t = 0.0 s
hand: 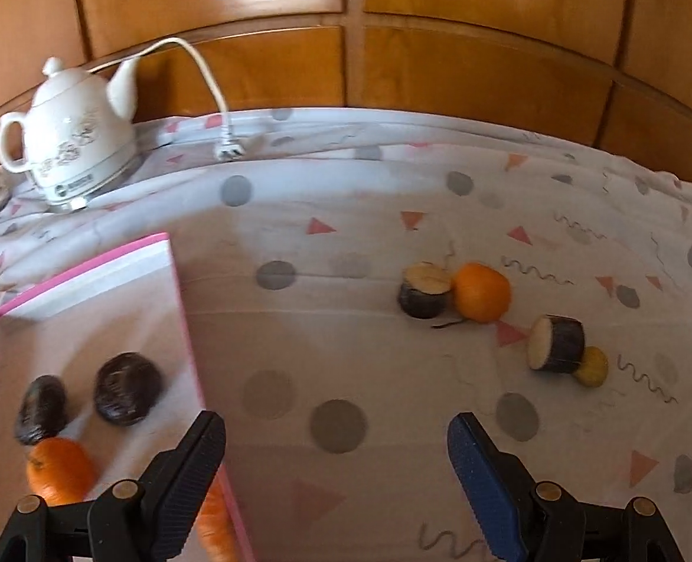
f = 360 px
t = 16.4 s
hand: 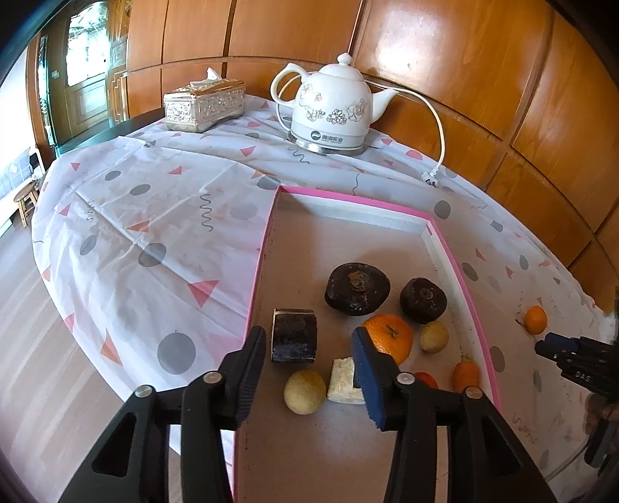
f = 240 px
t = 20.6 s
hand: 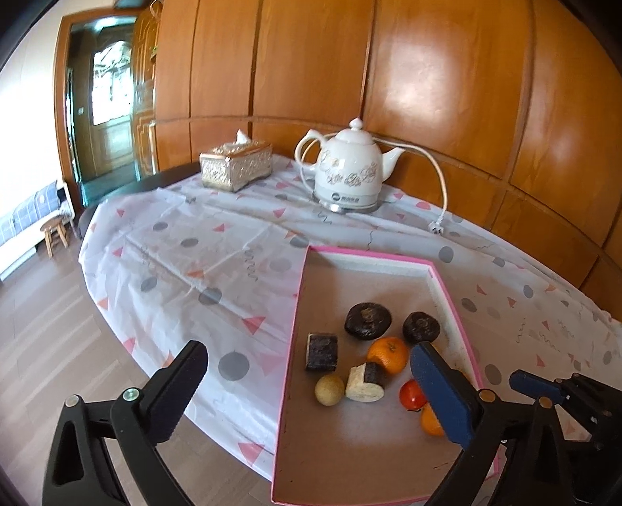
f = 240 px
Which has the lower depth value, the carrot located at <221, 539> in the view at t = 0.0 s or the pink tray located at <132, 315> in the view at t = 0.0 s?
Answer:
The carrot
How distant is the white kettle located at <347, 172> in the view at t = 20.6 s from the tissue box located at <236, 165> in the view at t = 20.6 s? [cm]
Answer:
26.0 centimetres
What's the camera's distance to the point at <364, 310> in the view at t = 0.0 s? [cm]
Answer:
23.4 centimetres
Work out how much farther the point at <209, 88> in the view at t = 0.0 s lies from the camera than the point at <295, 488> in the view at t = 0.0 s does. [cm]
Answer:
27.2 centimetres
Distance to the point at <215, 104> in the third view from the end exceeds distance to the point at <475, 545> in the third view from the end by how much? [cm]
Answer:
31.1 centimetres
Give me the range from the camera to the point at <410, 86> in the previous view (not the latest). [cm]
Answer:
35.0 centimetres
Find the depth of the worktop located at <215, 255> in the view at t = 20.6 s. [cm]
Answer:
34.4 centimetres
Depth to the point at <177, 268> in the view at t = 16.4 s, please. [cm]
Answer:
18.4 centimetres
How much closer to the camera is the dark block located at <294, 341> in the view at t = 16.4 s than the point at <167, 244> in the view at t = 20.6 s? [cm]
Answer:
22.8 centimetres
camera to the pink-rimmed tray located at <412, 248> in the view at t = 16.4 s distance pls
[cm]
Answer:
25.2 centimetres
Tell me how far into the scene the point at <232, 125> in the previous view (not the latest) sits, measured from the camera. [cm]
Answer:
42.7 centimetres
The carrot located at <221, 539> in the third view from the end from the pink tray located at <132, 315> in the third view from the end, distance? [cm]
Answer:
16.8 centimetres
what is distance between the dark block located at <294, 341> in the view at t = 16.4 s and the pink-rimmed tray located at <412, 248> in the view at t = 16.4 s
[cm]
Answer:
18.7 centimetres
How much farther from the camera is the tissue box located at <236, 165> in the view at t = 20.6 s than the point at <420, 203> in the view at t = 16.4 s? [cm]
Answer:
21.0 centimetres
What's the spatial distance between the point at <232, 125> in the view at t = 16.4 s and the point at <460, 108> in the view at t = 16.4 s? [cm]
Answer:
48.8 centimetres
